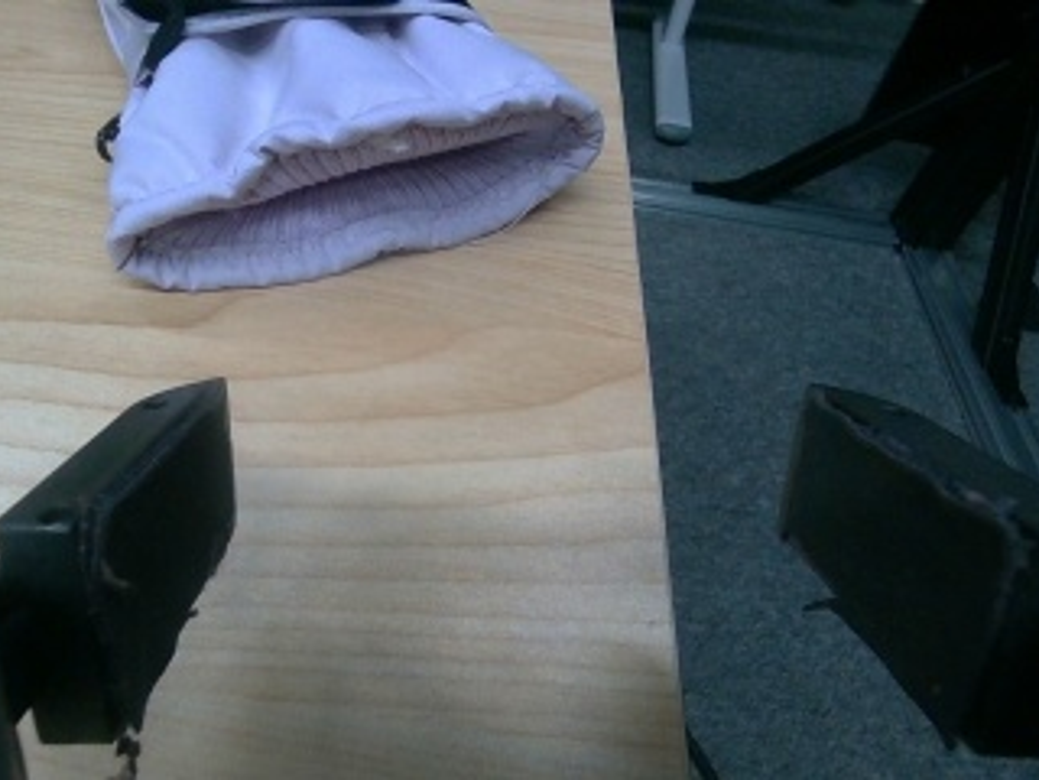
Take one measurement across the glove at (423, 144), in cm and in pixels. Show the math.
True span: about 11.1 cm
Edges: (118, 144), (599, 144)
Span in pixels = 599 - 118 = 481 px
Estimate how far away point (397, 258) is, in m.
0.173
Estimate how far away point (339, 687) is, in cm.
10.9
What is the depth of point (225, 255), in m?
0.156
